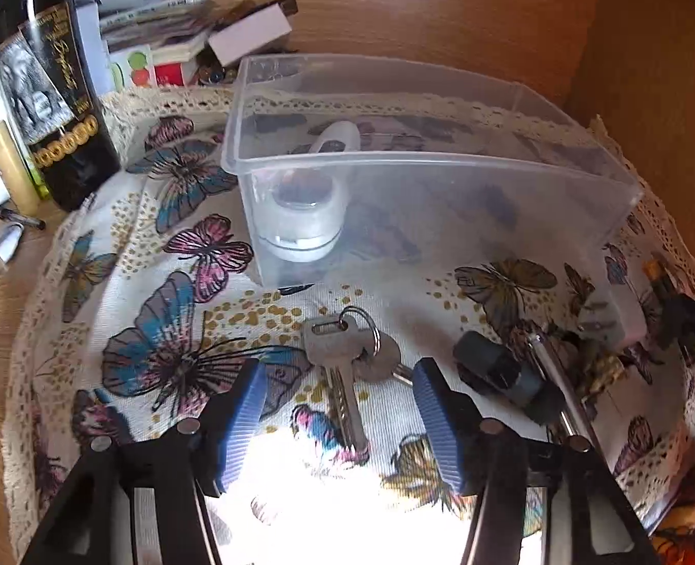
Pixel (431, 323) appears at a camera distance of 14.3 centimetres.
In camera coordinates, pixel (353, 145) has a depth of 20.1 centimetres.
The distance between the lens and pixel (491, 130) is 29.6 centimetres.
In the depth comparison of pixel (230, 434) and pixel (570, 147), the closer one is pixel (230, 434).
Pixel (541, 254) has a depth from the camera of 18.2 centimetres.
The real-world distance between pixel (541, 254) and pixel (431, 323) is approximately 10.5 centimetres.
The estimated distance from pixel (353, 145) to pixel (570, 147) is 17.9 centimetres.
